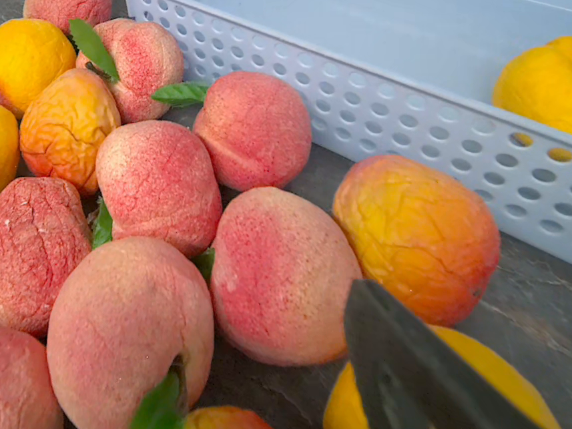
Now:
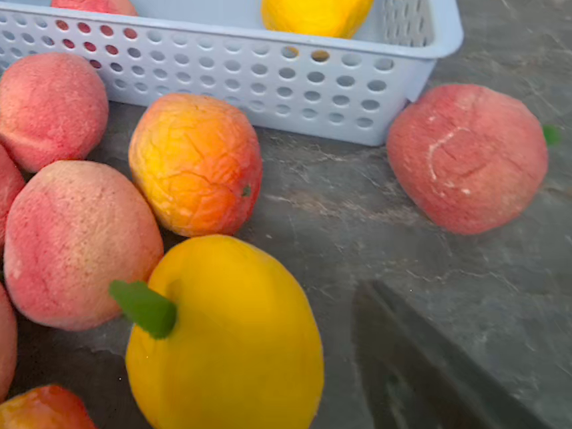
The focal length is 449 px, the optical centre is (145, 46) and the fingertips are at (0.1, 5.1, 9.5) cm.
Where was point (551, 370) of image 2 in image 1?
out of view
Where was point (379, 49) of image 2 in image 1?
out of view
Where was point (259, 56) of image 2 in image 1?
[514, 146]
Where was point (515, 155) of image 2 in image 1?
out of view
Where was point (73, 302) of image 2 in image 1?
[284, 338]
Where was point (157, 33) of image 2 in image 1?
[390, 86]
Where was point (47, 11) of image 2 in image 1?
[271, 32]
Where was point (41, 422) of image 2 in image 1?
out of view
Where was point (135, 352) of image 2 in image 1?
[343, 416]
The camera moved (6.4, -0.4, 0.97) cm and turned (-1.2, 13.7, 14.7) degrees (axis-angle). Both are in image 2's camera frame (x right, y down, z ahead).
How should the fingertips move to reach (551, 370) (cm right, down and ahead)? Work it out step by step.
In image 1: out of view, so can't triangulate
Depth ≈ 18.6 cm
Right of the camera ≈ 16.9 cm
Down from the camera ≈ 12.6 cm
From the fingertips = (right, down, depth) − fingertips = (16.9, 12.6, 18.6) − (0.1, 5.1, 9.5) = (16.8, 7.5, 9.1) cm
Between the fingers? no
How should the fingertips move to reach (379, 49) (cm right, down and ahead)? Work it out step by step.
In image 1: out of view, so can't triangulate
Depth ≈ 20.9 cm
Right of the camera = (x − centre x) × depth / focal length = (379 − 145) × 20.9 / 449 = 10.9 cm
Down from the camera = (y − centre y) × depth / focal length = (49 − 46) × 20.9 / 449 = 0.1 cm
From the fingertips = (right, down, depth) − fingertips = (10.9, 0.1, 20.9) − (0.1, 5.1, 9.5) = (10.8, -5.0, 11.4) cm
Between the fingers? no
